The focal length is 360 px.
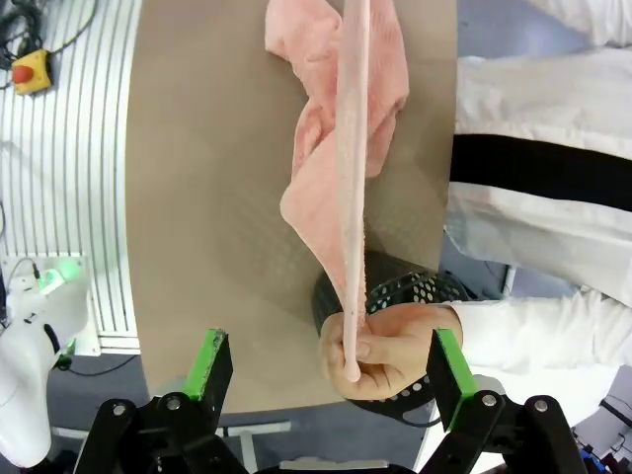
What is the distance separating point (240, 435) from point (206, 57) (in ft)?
5.74

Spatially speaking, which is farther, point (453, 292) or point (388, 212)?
point (388, 212)

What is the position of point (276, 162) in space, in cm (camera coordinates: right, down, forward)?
(-6.6, -13.4, 58.0)

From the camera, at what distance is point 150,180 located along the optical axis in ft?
1.75

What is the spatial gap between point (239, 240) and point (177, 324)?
19.4cm

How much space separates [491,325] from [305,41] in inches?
19.02

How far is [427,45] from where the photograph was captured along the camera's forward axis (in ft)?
1.95

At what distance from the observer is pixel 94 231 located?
647 millimetres

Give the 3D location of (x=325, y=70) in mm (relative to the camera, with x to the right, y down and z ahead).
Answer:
(13, -262, 499)

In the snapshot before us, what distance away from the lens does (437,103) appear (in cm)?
62.8

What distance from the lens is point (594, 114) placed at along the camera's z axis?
0.36 metres

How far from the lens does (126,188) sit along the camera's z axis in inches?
20.65

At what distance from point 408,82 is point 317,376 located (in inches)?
23.92

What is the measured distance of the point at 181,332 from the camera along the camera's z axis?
60.7 centimetres

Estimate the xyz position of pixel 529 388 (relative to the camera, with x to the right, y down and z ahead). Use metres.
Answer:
(0.695, 0.474, 0.953)

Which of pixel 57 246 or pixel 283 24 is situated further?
pixel 57 246

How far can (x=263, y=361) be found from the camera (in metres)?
0.66

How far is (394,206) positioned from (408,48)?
306 mm

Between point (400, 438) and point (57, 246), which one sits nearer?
point (57, 246)

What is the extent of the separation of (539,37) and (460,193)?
186.0cm

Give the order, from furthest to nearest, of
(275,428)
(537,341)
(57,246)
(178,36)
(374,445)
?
1. (374,445)
2. (275,428)
3. (57,246)
4. (178,36)
5. (537,341)

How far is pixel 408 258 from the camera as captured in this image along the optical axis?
692 mm

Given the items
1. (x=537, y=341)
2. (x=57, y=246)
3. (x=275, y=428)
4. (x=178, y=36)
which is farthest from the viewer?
(x=275, y=428)
